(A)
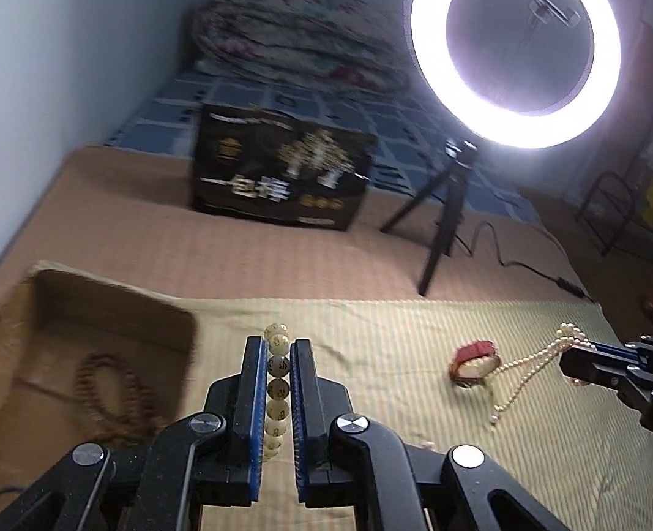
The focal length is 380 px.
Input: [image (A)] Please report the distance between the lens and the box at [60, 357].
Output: 26.4 cm
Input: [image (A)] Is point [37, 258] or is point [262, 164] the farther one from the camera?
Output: point [262, 164]
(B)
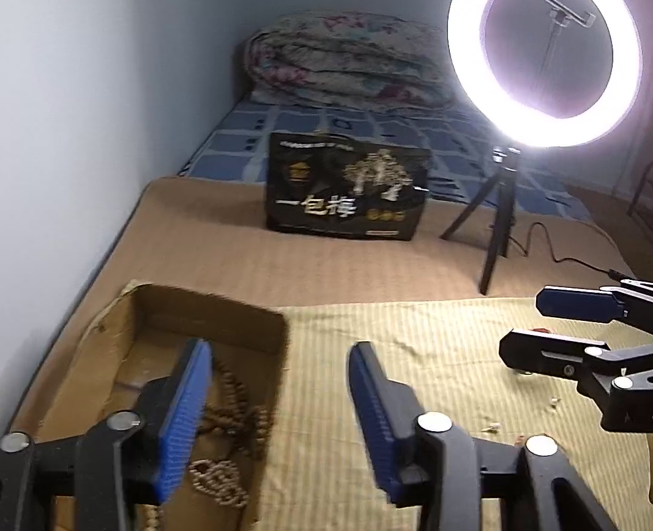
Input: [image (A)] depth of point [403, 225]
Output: 60.3 cm
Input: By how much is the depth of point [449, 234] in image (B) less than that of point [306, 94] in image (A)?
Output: 43.8 cm
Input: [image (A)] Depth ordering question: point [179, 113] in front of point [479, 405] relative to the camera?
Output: no
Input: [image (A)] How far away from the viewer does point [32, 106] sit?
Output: 33.8 cm
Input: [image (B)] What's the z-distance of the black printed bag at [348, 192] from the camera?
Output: 53.1 cm
